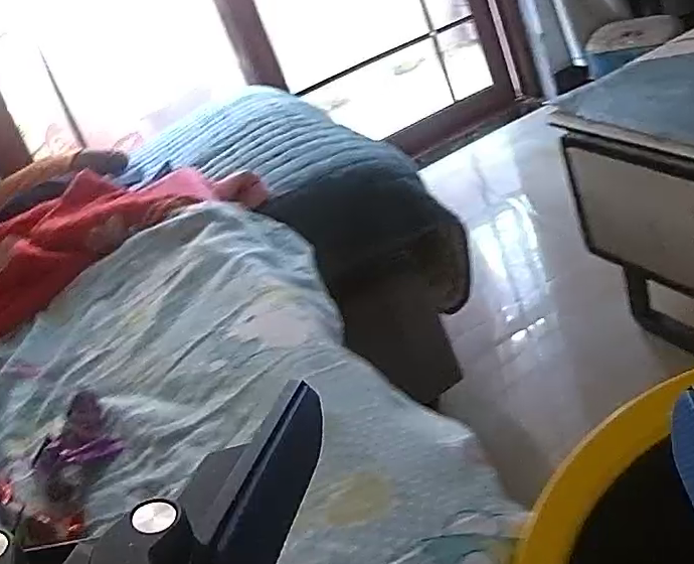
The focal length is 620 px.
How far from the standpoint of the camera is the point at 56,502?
0.354 metres

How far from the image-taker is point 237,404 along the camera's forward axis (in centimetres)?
37.4

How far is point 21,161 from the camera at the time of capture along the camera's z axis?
162.1 cm

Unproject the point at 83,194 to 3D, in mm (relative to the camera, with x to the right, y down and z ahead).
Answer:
(-348, -104, 750)

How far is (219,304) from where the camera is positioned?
48.6cm

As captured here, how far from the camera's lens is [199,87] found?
1785mm

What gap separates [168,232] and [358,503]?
431mm

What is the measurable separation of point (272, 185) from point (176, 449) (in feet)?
1.998

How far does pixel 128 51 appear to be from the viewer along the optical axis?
5.460ft

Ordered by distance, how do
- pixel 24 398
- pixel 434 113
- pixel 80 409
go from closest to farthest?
pixel 80 409, pixel 24 398, pixel 434 113

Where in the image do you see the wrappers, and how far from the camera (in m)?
(62,464), 0.368 m

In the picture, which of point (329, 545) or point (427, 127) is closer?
point (329, 545)

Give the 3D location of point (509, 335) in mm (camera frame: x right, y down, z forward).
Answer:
(320, 109, 1197)

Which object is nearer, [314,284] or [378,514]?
[378,514]

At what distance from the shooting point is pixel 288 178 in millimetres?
924

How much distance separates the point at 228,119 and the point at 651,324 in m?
0.991

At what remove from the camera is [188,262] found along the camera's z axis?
1.845 feet

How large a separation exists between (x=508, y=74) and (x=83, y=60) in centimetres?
143.2
